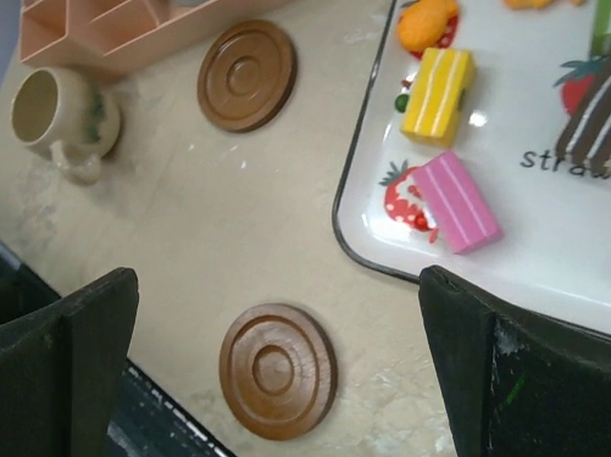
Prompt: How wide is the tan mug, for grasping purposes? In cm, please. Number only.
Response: 11.9

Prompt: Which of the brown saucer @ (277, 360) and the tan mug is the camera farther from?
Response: tan mug

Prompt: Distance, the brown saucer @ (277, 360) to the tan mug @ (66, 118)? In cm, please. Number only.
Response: 31.7

